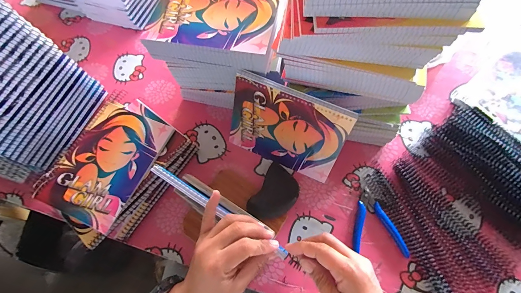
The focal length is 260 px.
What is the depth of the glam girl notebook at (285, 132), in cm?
44.9
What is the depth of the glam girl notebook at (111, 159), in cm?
45.2
